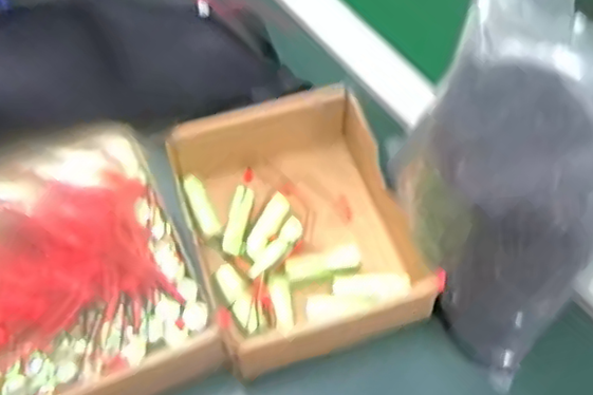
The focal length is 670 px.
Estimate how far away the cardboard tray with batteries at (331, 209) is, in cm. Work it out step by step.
Opposite edges: (260, 104), (342, 350)
Real span: about 17.1 cm
Span in pixels = sqrt((342 - 260)^2 + (350 - 104)^2) = 259 px
Depth = focal length * real span / span in pixels = 670 * 17.1 / 259 = 44.2 cm
